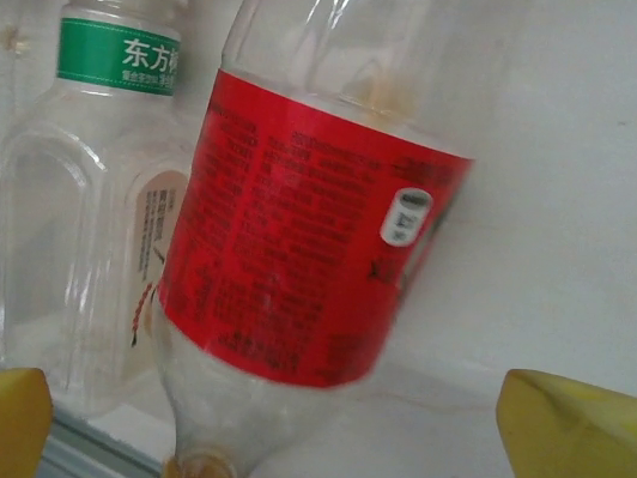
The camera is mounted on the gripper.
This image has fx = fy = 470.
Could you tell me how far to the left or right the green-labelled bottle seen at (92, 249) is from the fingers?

5.9 cm left

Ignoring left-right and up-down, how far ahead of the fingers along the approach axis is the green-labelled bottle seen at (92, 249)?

6.3 cm

